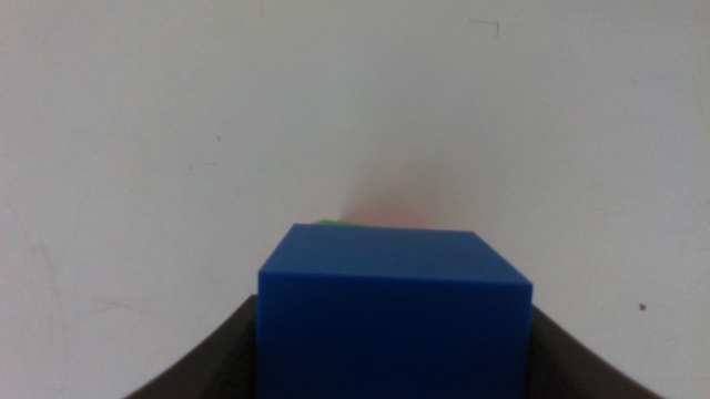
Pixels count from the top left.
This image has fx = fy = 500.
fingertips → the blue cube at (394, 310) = 2.2 centimeters
